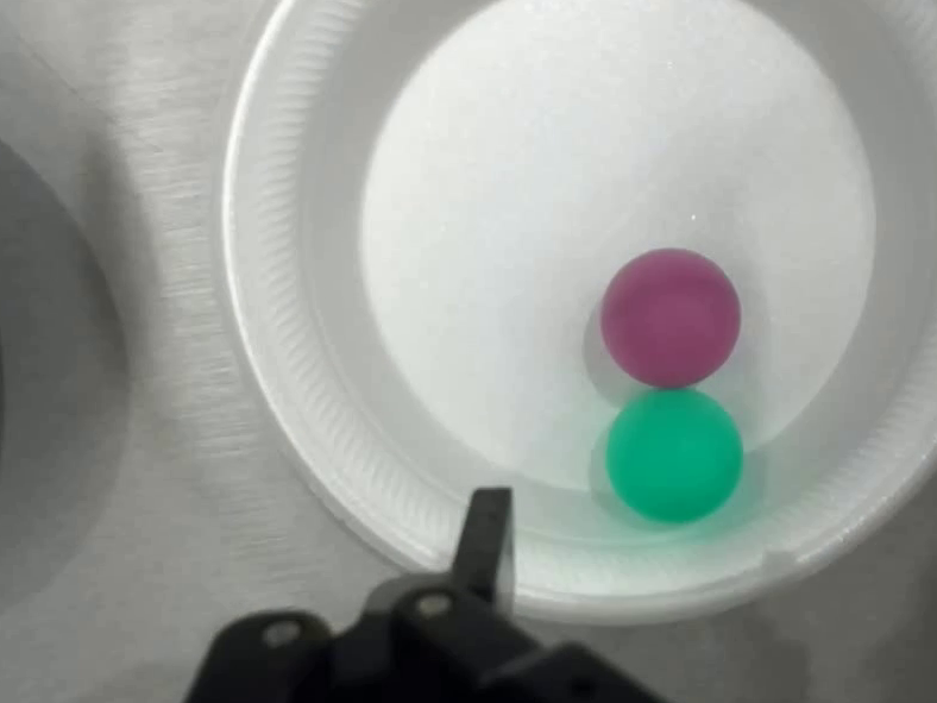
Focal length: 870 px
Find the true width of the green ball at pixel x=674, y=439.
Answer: Around 38 mm
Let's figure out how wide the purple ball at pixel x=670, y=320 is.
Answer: Around 37 mm
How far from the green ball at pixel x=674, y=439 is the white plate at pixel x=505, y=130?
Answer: Around 103 mm
